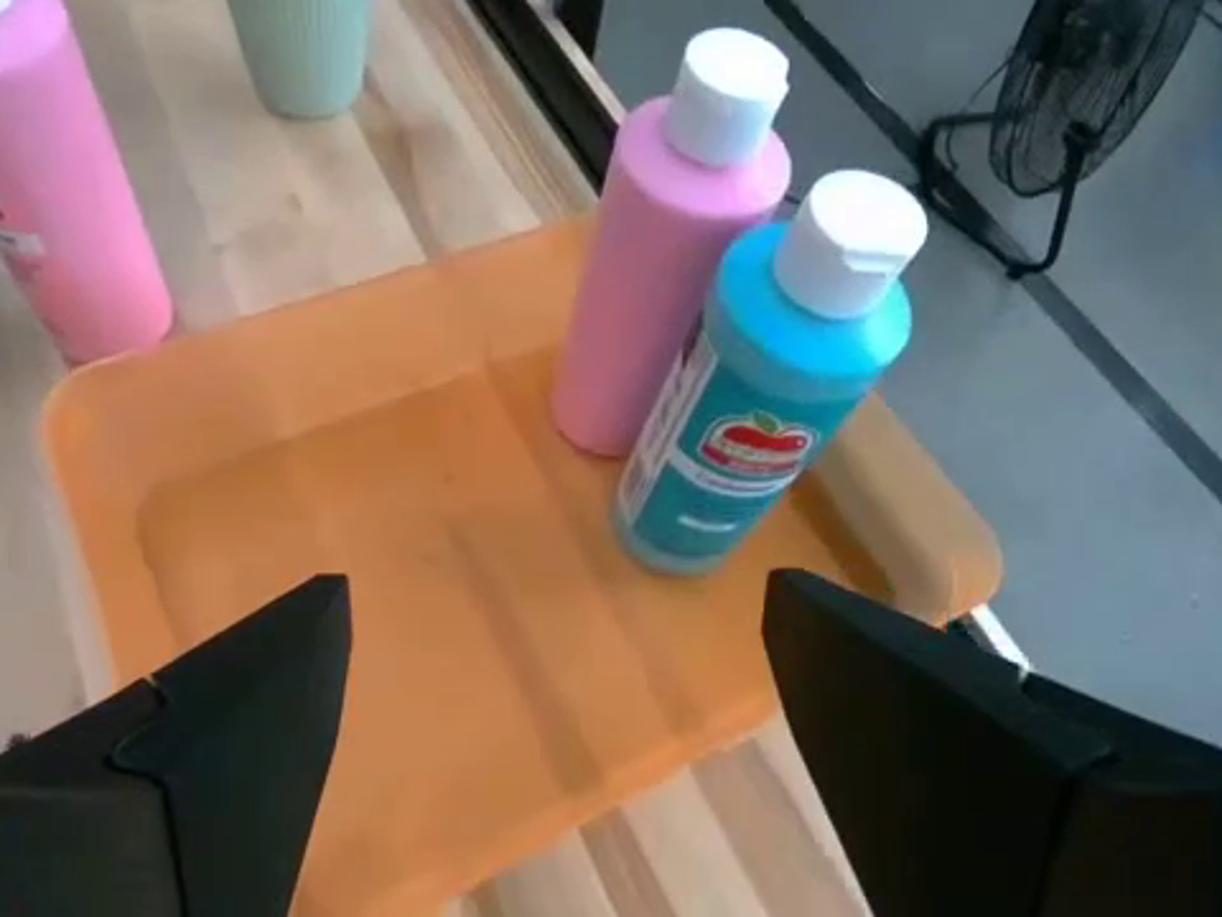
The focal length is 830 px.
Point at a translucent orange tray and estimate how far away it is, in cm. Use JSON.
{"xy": [322, 436], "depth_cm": 32.7}
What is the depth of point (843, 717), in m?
0.087
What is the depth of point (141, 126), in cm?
40.2
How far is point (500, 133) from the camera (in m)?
0.425
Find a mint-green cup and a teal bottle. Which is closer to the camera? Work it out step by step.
Mint-green cup: pixel (306, 36), depth ≈ 37.3 cm
Teal bottle: pixel (798, 342), depth ≈ 19.5 cm
Depths: 19.5 < 37.3
Answer: teal bottle
